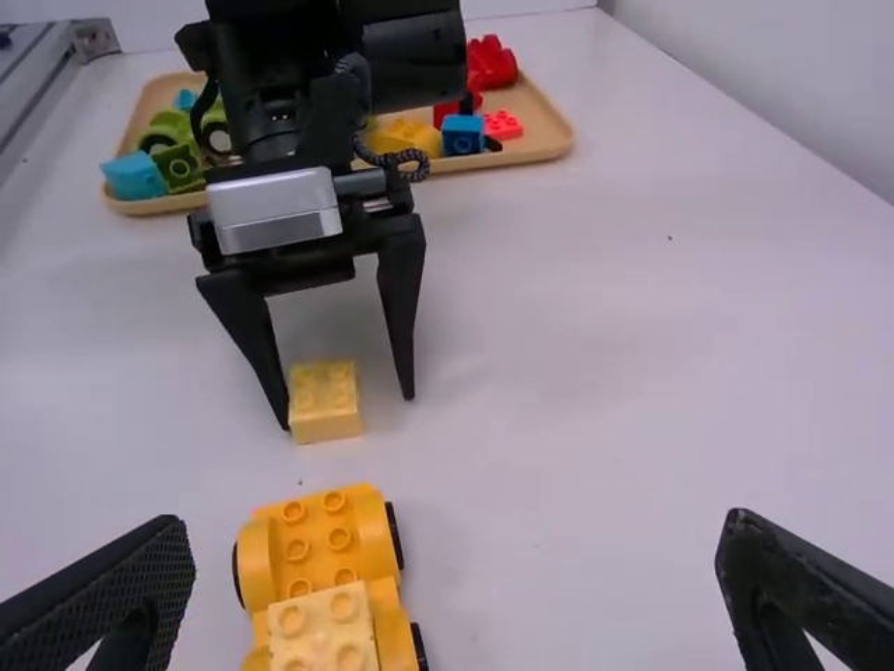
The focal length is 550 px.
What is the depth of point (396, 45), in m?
0.248
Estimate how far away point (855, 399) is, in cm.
27.7
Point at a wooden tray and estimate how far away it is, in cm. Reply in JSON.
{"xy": [548, 140], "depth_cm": 46.9}
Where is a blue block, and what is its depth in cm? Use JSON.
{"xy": [132, 175], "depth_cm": 38.4}
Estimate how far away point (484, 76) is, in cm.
53.4
